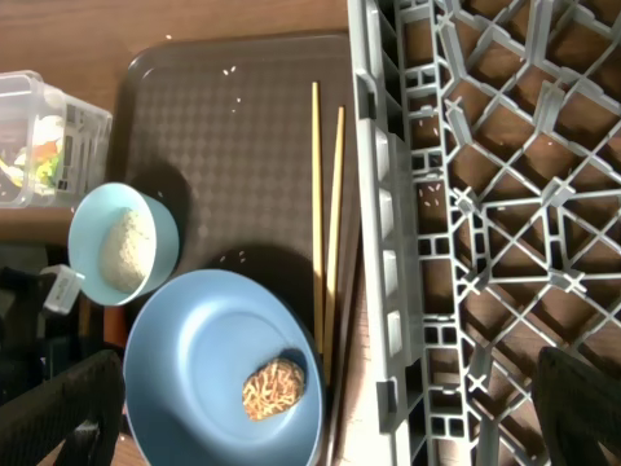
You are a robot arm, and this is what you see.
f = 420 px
<question>How far is the small light-blue cup at (115, 198) from where the picture was taken?
a) 422 mm
b) 699 mm</question>
<answer>a) 422 mm</answer>
<question>Relative to my gripper, is the small light-blue cup at (115, 198) on the left or the right?
a) right
b) left</question>
<answer>b) left</answer>
